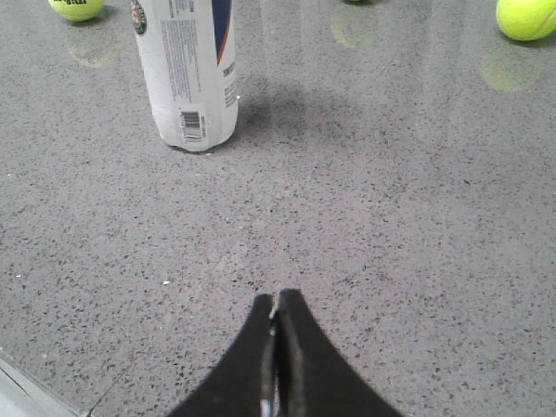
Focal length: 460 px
Q: So how far away from us is point (139, 58) in this picture in centimeters? Round it. Leave out the unit.
A: 52
Q: Give me the range from the camera to point (329, 254). [centimeters] Round it. Leave out the unit.
A: 31
Q: Please report the distance between the lens and point (185, 108). [centimeters] Round it. Leave out the unit.
A: 36
Q: I'd like to know which is nearer the camera: point (342, 165) or point (469, 376).
A: point (469, 376)
Q: How far is point (197, 159) from where the picture was taken in centimeters? Round it. Leave out the unit.
A: 39
Q: i need the depth for point (261, 188)
[centimeters] Round it. Leave out the unit.
A: 36
Q: How long would a straight line from point (329, 254) to point (261, 188) be in centimeters? Round it. Leave out the unit.
A: 8
